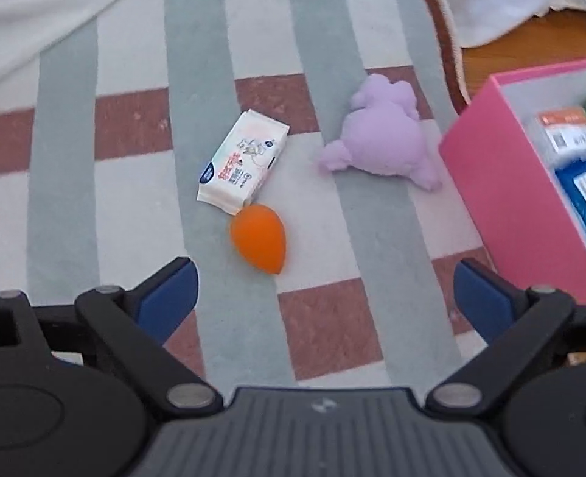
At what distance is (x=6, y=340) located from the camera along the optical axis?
8.5cm

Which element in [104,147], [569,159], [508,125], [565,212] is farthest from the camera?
[569,159]

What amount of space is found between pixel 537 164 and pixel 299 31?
0.902ft

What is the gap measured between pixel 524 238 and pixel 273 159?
0.706 ft

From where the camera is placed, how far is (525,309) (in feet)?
0.309

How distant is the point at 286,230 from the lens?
0.366 meters

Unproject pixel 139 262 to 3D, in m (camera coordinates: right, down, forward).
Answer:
(-0.120, 0.021, 0.341)

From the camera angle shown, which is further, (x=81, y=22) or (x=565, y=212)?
(x=81, y=22)

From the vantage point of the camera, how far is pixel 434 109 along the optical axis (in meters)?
0.428

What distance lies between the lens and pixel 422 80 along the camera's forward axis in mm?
438

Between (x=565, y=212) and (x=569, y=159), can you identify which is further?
(x=569, y=159)

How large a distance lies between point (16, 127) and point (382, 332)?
37.2 centimetres

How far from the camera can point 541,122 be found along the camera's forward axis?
0.402 meters

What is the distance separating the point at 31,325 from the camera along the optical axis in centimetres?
7.9

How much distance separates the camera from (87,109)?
14.85 inches

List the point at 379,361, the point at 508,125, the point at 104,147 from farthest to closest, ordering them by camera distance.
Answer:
the point at 104,147
the point at 379,361
the point at 508,125

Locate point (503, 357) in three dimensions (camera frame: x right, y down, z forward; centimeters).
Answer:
(3.6, 2.2, 7.1)

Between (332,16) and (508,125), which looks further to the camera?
(332,16)

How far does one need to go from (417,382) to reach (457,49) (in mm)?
336

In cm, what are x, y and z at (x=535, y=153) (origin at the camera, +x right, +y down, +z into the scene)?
(17.2, -5.5, 28.7)

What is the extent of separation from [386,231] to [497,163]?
10.8 centimetres

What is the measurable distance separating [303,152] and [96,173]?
18.1 cm

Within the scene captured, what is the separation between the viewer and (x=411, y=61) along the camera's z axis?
44.0cm
